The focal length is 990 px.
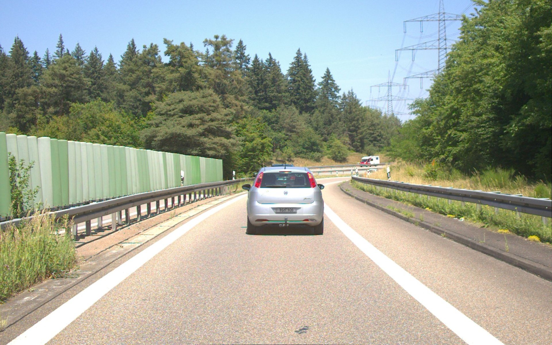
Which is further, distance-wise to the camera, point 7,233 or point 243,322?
point 7,233

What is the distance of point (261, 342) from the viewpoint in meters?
8.33

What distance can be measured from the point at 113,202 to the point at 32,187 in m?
4.93

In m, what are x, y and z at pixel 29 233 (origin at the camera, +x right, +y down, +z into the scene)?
(-2.96, 0.77, 11.90)

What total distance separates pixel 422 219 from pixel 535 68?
1964cm

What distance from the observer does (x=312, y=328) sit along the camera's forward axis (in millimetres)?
9011

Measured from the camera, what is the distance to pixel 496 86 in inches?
1942

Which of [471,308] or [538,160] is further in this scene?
[538,160]

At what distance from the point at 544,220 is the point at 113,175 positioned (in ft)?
30.7

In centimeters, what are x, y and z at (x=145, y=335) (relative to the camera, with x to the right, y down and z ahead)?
(-113, 146, 868)

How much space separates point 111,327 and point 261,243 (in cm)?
1014

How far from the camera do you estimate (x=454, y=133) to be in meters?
70.6

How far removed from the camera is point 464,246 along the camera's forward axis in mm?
18569

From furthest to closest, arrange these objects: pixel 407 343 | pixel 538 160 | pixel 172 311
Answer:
pixel 538 160 > pixel 172 311 > pixel 407 343

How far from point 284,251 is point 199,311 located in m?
7.15

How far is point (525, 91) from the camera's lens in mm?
46202

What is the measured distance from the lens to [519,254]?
51.3ft

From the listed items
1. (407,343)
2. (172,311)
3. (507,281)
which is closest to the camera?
(407,343)

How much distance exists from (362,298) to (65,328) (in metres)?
3.70

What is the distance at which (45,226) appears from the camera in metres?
12.7

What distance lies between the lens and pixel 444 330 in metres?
9.02

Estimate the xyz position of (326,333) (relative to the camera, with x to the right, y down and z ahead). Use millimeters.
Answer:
(472, 1468, 8833)

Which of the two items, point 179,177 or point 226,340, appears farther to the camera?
point 179,177
